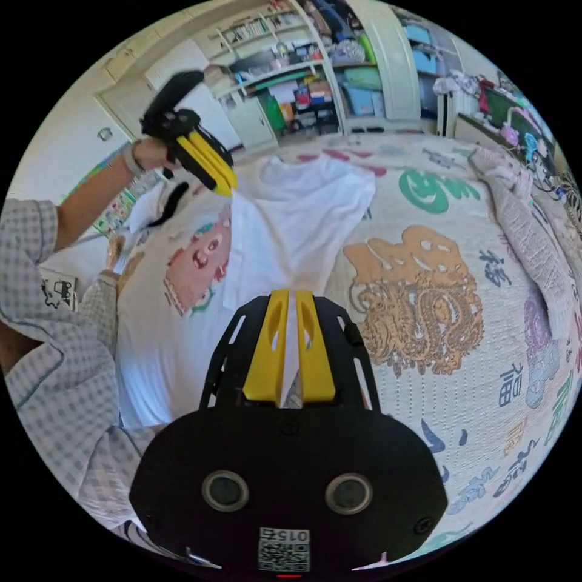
Q: Point 142,265 is further than point 400,407 by how much in inches? Roughly is fine.
A: around 11 inches
Q: Point 153,307 is further than point 436,290 by how much in inches? Roughly is fine.
A: around 5 inches
Q: Point 165,187 is further than point 376,280 by how much in inches? Roughly is fine.
A: around 10 inches
